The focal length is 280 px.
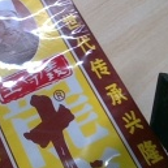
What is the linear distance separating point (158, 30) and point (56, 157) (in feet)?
0.287

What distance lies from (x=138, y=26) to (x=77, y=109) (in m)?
0.067

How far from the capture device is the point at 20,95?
0.317ft

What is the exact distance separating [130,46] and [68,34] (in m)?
0.043

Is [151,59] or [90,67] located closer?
[90,67]

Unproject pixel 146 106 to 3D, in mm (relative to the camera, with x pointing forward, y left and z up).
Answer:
(134, -27, -10)

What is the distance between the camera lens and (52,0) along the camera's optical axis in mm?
113

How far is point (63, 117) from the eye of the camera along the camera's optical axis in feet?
0.321

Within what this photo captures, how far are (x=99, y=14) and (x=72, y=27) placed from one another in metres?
0.038

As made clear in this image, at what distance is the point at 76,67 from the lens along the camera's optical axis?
0.105 m

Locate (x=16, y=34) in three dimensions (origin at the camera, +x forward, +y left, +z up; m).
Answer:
(0.104, 0.026, 0.019)

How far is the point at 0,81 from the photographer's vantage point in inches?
3.82

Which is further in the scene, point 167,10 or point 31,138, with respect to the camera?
point 167,10

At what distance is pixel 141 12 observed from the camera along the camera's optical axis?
0.493 ft

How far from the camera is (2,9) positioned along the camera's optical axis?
10.6 cm

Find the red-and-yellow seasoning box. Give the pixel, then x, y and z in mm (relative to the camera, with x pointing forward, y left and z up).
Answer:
[41, 104], at (97, 15, -7)

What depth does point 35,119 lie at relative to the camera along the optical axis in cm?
9.5
